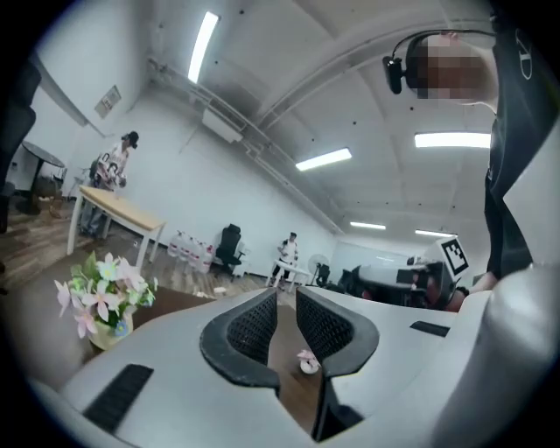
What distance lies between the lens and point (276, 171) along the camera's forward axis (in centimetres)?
318.9

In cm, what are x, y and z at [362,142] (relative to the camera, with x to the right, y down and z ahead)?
(165.6, -170.7, 230.6)

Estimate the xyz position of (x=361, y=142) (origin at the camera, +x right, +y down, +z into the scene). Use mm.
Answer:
(1638, -1707, 2312)

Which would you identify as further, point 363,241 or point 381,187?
point 363,241

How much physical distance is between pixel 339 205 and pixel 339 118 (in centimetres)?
378.2

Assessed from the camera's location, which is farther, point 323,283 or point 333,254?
point 333,254

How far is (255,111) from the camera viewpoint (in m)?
2.412

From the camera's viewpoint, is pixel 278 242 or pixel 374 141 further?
pixel 278 242

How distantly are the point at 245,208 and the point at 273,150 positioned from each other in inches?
68.19

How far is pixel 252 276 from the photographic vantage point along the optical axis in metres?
3.481

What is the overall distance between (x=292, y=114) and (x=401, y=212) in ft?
15.109

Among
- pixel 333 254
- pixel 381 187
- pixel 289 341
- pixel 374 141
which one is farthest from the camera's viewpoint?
pixel 333 254

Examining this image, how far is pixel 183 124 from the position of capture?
2175 millimetres

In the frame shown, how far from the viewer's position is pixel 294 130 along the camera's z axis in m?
2.737

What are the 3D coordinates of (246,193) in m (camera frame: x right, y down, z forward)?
(-0.992, -0.760, 3.351)

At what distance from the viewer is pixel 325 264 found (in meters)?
4.917

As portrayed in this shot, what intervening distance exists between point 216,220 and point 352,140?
11.647 feet

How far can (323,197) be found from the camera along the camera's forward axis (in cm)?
480.5

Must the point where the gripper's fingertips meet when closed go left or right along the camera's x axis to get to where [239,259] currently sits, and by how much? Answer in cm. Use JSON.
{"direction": "left", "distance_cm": 108.4}

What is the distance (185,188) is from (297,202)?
326.8cm

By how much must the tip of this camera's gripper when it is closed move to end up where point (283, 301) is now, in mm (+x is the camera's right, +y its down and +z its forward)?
(-35, 1761, 2675)

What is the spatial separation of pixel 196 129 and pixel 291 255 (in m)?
4.137

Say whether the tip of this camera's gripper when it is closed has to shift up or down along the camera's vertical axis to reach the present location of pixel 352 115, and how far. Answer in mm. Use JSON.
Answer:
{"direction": "up", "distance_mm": 2011}

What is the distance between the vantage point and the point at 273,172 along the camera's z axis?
333.8cm

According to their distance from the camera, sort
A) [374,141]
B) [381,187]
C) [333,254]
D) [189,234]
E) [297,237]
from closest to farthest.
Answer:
[374,141]
[189,234]
[381,187]
[297,237]
[333,254]

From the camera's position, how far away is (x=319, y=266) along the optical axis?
486.5 centimetres

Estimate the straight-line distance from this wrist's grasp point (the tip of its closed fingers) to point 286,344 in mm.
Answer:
547
